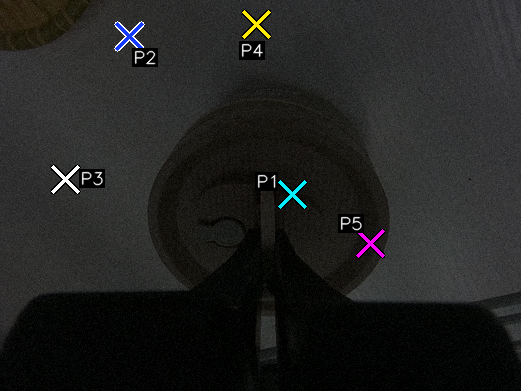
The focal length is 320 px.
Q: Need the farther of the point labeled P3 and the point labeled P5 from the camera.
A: point labeled P3
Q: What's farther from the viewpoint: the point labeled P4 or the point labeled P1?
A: point labeled P4
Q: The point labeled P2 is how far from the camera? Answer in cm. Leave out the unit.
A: 18.6
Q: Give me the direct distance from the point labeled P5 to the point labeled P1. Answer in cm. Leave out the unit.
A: 4.2
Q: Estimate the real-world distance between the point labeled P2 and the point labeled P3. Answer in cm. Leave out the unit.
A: 13.4
